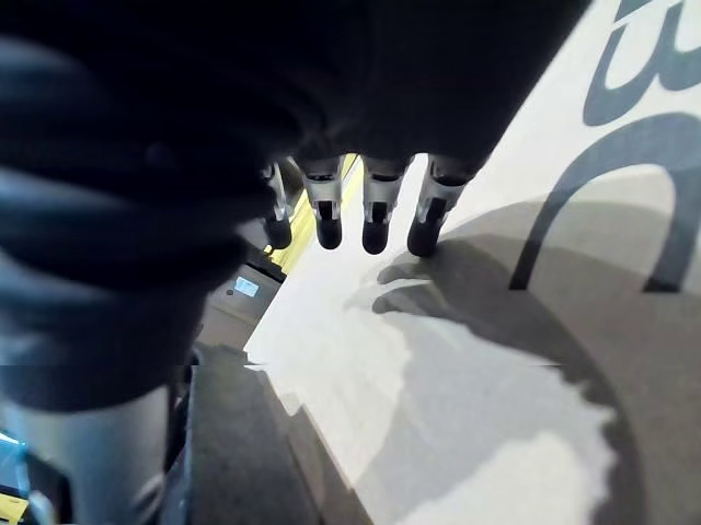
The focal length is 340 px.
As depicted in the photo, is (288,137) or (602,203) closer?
(288,137)

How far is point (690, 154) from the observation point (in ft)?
0.296

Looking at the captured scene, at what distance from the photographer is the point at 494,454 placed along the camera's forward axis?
0.306ft

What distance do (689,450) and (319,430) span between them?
0.429 feet

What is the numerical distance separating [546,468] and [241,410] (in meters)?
0.124

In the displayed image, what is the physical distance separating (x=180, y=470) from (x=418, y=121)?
0.126 metres

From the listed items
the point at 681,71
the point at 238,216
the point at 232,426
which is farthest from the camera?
the point at 232,426

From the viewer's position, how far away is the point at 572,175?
12.3cm

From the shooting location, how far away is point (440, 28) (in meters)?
0.060

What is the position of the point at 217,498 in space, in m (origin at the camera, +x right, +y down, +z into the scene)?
(-0.036, 0.068, 0.109)

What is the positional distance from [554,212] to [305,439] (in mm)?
142

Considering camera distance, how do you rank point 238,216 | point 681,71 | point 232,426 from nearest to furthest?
point 238,216, point 681,71, point 232,426

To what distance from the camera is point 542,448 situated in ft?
0.278

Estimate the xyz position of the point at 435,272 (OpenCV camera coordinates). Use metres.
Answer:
(0.046, -0.004, 0.158)

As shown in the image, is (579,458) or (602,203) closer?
(579,458)

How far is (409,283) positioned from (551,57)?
111 millimetres

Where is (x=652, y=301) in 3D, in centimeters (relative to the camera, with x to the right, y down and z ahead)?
(7.5, 0.5, 8.1)

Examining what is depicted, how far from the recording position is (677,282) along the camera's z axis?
0.258 ft

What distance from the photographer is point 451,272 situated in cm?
14.9

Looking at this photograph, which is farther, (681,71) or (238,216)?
(681,71)

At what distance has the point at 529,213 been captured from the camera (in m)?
0.130

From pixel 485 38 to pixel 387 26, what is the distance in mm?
18

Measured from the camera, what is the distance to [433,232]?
152 mm
